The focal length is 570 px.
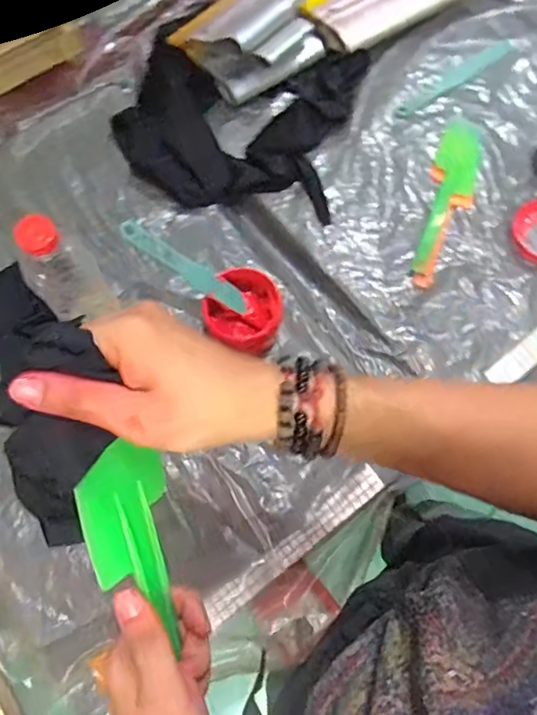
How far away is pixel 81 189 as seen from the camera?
0.746m

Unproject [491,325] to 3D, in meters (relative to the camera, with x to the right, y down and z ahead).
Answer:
(0.274, -0.040, 0.705)

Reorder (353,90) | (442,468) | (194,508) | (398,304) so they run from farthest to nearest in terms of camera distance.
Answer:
(353,90) → (398,304) → (194,508) → (442,468)

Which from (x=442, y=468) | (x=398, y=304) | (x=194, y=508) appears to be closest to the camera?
(x=442, y=468)

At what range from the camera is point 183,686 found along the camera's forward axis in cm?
32.5

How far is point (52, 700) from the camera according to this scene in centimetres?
57.7

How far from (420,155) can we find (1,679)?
0.783 m

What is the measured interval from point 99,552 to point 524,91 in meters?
0.844

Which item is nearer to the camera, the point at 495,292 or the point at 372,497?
the point at 372,497

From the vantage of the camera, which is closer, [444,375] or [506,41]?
[444,375]

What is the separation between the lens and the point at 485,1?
35.10 inches

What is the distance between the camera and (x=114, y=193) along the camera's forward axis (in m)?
0.761

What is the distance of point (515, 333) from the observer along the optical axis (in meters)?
0.698

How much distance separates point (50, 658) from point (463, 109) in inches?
33.51

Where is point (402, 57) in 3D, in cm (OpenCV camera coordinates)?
(19.3, -43.3, 82.8)

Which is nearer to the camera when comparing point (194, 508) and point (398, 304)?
point (194, 508)

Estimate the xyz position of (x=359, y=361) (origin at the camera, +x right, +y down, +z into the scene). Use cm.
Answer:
(11.0, 0.4, 69.3)

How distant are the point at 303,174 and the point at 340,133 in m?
0.097

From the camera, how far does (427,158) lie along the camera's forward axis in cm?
78.1

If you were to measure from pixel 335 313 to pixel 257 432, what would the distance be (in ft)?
1.408

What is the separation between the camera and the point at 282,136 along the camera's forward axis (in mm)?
786

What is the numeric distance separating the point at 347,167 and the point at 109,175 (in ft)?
1.041

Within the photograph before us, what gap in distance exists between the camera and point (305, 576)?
0.620 m
